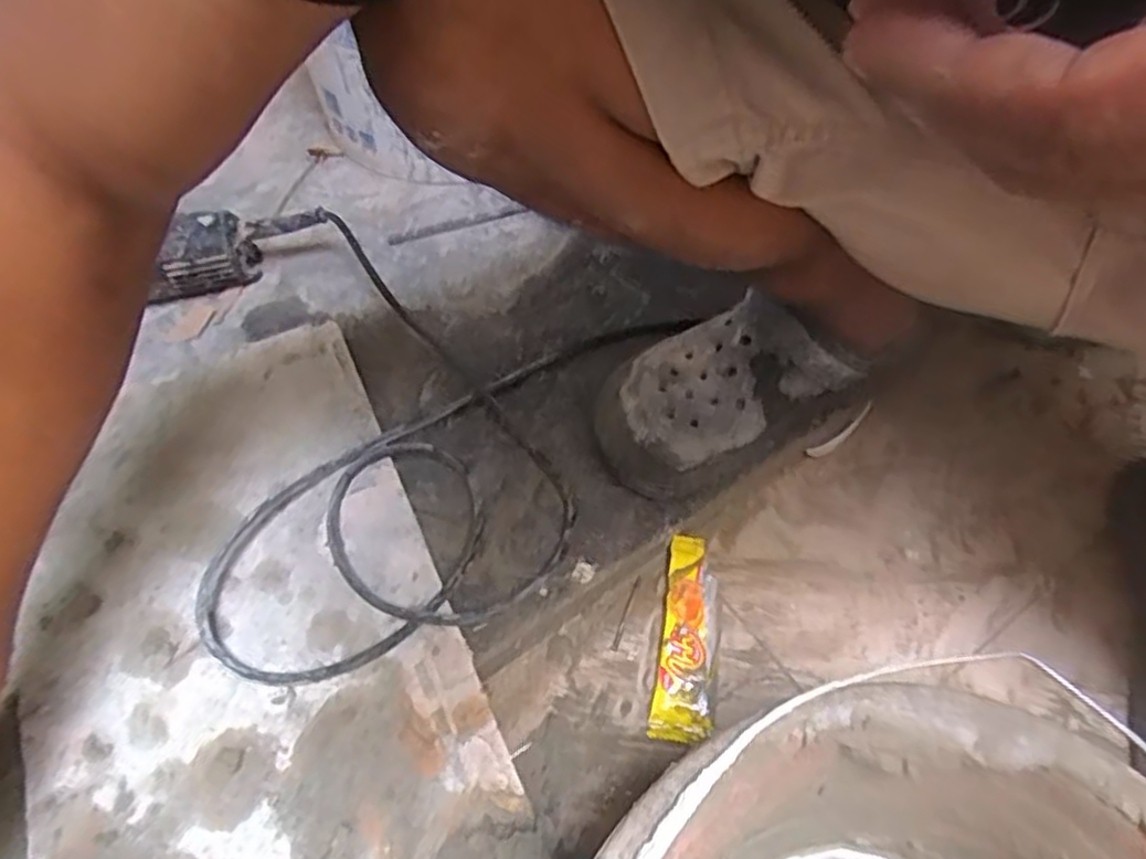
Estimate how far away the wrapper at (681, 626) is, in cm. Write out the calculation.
Edges: (686, 534), (678, 744)
True size ≈ 13.0 cm
Apparent size = sqrt((686 - 678)^2 + (744 - 534)^2) = 210 px
Focal length ≈ 780 px
Depth = focal length * true size / apparent size = 780 * 13.0 / 210 = 48.3 cm
